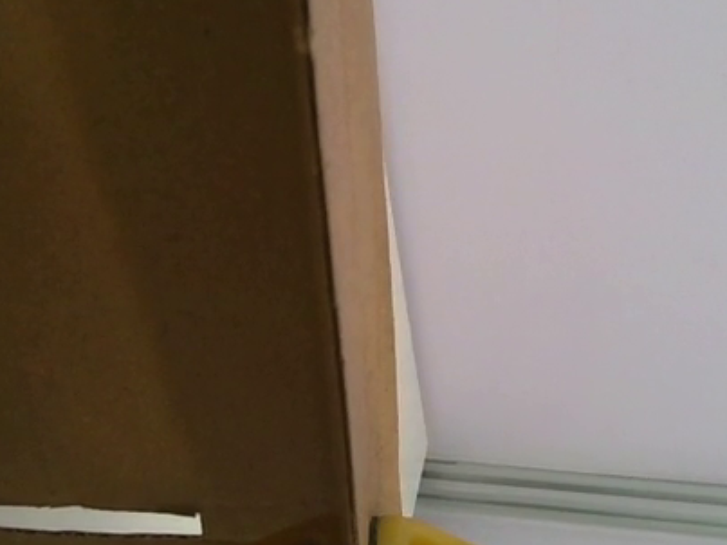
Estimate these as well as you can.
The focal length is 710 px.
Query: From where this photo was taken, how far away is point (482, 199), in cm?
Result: Looks like 50.5 cm.
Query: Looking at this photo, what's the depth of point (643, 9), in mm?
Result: Maybe 404 mm.
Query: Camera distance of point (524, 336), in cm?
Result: Looks like 57.2 cm.
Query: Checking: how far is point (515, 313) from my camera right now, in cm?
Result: The depth is 56.0 cm.
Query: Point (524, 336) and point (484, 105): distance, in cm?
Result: Roughly 20.1 cm.
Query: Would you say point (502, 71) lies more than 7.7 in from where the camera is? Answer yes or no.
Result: yes
